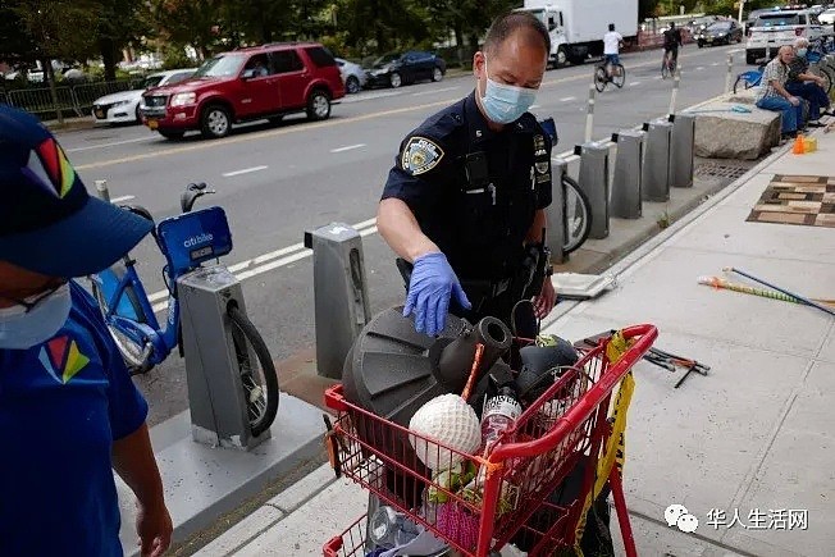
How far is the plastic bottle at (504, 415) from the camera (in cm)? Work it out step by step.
Edge pixels: (482, 443), (521, 406)
True size ≈ 12.9 cm
Size in the image = √((521 - 482)² + (443 - 406)²) = 54 px
Focal length ≈ 730 px
Depth = focal length · true size / size in the image = 730 · 12.9 / 54 = 174.4 cm
